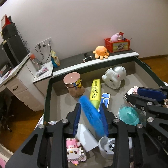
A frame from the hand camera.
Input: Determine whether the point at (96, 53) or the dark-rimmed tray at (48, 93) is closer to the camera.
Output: the dark-rimmed tray at (48, 93)
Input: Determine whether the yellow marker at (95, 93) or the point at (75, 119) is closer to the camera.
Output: the point at (75, 119)
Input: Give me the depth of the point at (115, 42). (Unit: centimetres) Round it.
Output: 86 centimetres
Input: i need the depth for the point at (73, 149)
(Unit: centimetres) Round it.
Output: 11 centimetres
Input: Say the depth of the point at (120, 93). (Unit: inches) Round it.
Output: 7 inches
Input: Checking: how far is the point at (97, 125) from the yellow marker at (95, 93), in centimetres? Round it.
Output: 10 centimetres
